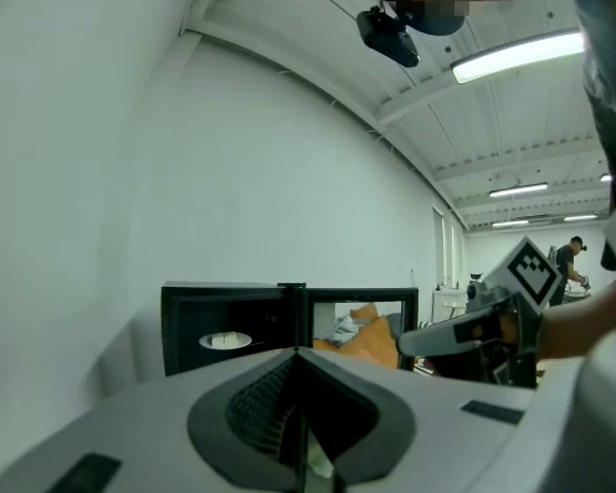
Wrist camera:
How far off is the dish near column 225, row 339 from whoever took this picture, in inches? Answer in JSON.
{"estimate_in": 19.0}
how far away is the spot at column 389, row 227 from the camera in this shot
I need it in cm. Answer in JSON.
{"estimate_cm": 196.5}
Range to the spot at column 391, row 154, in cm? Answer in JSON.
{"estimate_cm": 224.3}
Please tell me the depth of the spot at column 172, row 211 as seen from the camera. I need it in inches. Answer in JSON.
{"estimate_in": 31.1}
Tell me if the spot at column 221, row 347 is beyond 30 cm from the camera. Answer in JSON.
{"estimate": true}
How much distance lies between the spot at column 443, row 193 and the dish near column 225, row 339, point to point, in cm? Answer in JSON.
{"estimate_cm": 417.0}
